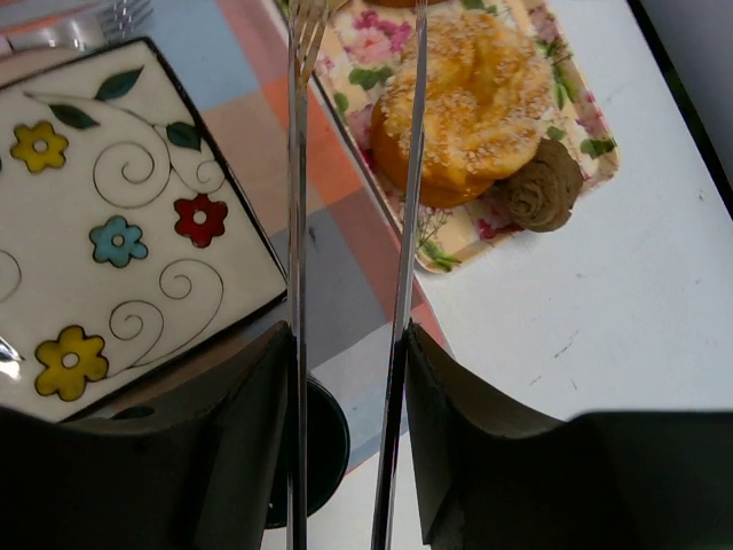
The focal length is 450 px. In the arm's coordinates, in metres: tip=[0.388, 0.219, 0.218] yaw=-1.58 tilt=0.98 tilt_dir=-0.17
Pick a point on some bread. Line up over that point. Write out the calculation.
Bread: at (489, 79)
Where the gripper would land: (299, 322)
Error right in the image ≈ 0.118 m
Error up in the image ≈ 0.166 m
Image right, in the arm's axes = (cos(yaw), sin(yaw)) = (cos(-1.58), sin(-1.58)) = (-0.009, -1.000)
Image up, in the arm's axes = (-sin(yaw), cos(yaw)) = (1.000, -0.009)
Move = error right · image right + error up · image up = 0.118 · (-0.009, -1.000) + 0.166 · (1.000, -0.009) = (0.165, -0.119) m
Goal = tip + move = (0.388, 0.219) + (0.165, -0.119) = (0.553, 0.100) m
Length of the move = √(0.165² + (-0.119)²) = 0.203 m
Lined up to begin with (within 0.02 m)? 0.203 ≥ 0.02, so no
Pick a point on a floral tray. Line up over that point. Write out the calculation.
Floral tray: at (135, 252)
Where the gripper would land: (299, 322)
Error right in the image ≈ -0.115 m
Error up in the image ≈ 0.049 m
Image right, in the arm's axes = (cos(yaw), sin(yaw)) = (cos(-1.58), sin(-1.58)) = (-0.009, -1.000)
Image up, in the arm's axes = (-sin(yaw), cos(yaw)) = (1.000, -0.009)
Move = error right · image right + error up · image up = -0.115 · (-0.009, -1.000) + 0.049 · (1.000, -0.009) = (0.050, 0.115) m
Goal = tip + move = (0.388, 0.219) + (0.050, 0.115) = (0.438, 0.334) m
Length of the move = √(0.050² + 0.115²) = 0.125 m
Lined up to begin with (within 0.02 m)? 0.125 ≥ 0.02, so no
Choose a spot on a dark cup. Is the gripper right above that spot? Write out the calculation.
Dark cup: at (329, 440)
Where the gripper would land: (299, 322)
Error right in the image ≈ 0.014 m
Error up in the image ≈ -0.069 m
Image right, in the arm's axes = (cos(yaw), sin(yaw)) = (cos(-1.58), sin(-1.58)) = (-0.009, -1.000)
Image up, in the arm's axes = (-sin(yaw), cos(yaw)) = (1.000, -0.009)
Move = error right · image right + error up · image up = 0.014 · (-0.009, -1.000) + (-0.069) · (1.000, -0.009) = (-0.069, -0.013) m
Goal = tip + move = (0.388, 0.219) + (-0.069, -0.013) = (0.319, 0.206) m
Length of the move = √((-0.069)² + (-0.013)²) = 0.070 m
Lined up (within 0.02 m)? 0.070 ≥ 0.02, so no
